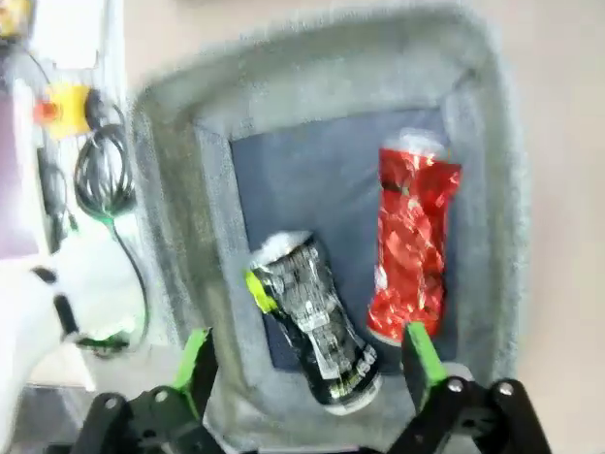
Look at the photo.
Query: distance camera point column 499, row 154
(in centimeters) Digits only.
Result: 17.1
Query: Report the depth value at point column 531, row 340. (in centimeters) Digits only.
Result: 22.9
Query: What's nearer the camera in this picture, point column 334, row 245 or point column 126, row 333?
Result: point column 334, row 245
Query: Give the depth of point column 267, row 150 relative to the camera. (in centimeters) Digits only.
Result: 26.0
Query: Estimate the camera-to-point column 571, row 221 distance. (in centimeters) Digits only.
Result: 20.4
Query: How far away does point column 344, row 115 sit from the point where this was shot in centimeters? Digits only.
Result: 23.6
